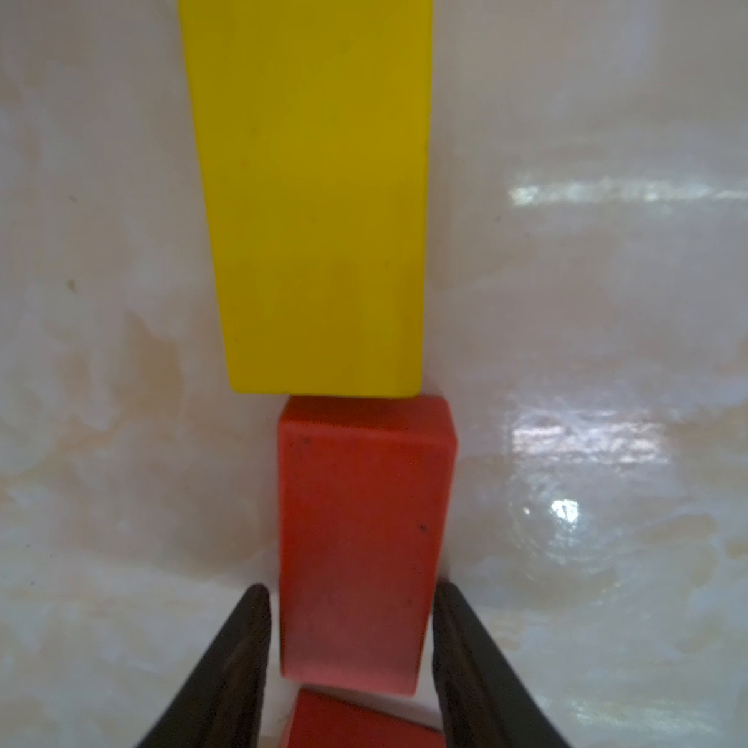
The alignment correction needed for the red block at pixel 363,537 in the gripper's own frame is 1 mm right and 26 mm up.
The yellow block at pixel 321,194 sits 82 mm from the gripper's fingertips.
